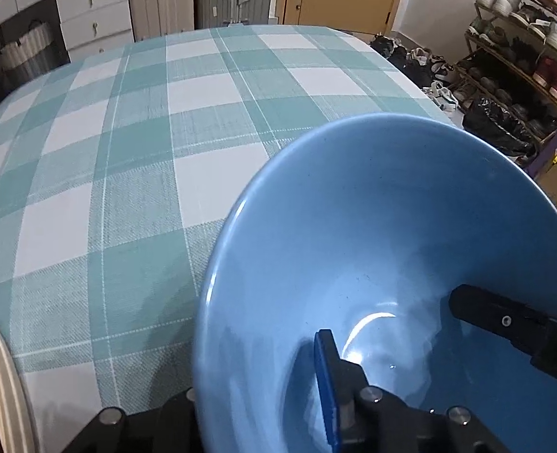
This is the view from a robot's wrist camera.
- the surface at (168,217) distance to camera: 0.20 meters
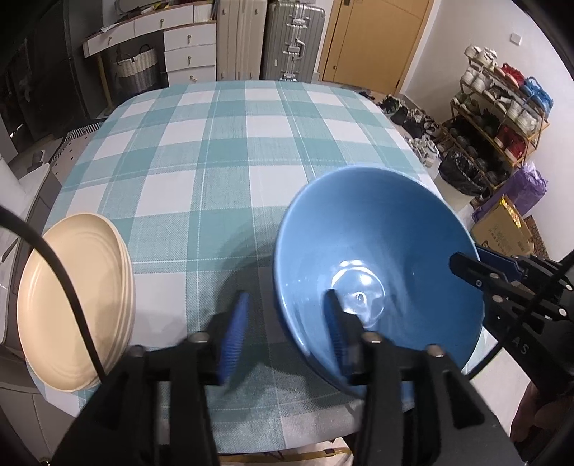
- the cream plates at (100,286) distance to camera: 0.17 meters
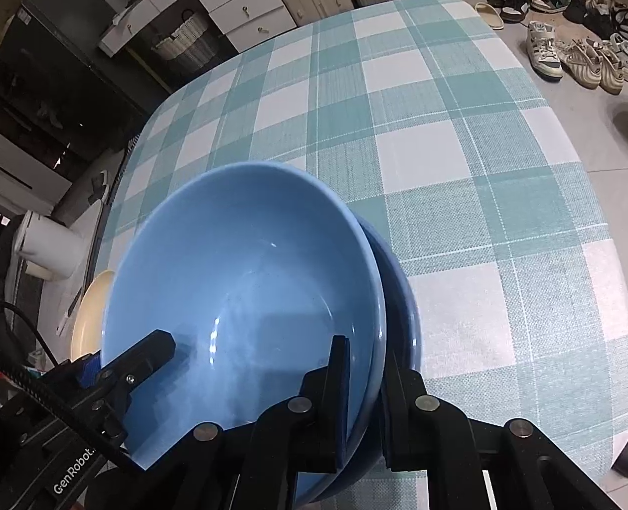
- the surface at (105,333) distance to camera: 0.15 meters
